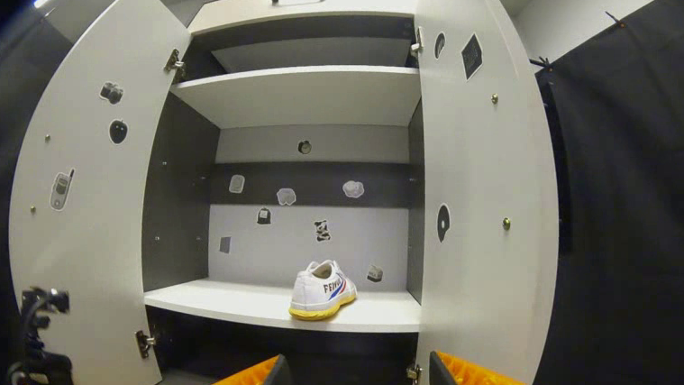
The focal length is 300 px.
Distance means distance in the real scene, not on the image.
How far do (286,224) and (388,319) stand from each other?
1.311ft

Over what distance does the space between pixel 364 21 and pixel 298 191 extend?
0.487 m

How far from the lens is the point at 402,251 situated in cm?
67.3

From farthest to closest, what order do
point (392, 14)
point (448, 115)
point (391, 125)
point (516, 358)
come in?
point (391, 125)
point (392, 14)
point (448, 115)
point (516, 358)

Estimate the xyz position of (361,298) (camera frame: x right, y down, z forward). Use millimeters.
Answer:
(40, 251, 564)

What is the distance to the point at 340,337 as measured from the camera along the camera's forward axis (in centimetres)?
60.8

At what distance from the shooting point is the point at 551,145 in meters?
0.138

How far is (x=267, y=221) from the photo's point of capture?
0.713m

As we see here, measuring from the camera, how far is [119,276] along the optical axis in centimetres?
34.5

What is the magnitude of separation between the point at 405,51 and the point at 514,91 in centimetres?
56.2

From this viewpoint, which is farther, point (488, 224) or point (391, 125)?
point (391, 125)

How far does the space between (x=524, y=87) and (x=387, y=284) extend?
2.004ft

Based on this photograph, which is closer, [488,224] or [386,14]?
[488,224]

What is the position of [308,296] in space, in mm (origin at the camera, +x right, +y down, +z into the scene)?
(-50, 171, 394)

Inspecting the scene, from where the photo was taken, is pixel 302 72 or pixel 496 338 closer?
pixel 496 338

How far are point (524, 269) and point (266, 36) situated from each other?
2.260 ft

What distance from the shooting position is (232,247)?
704mm

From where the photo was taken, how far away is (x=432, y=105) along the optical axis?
0.371m

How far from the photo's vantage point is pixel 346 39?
58.5 cm

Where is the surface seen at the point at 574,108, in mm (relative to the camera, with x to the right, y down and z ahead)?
(816, -374, 740)

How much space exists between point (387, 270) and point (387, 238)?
3.45 inches

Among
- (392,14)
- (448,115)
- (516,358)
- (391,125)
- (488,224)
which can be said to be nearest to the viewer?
(516,358)

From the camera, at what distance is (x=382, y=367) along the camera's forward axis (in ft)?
1.687
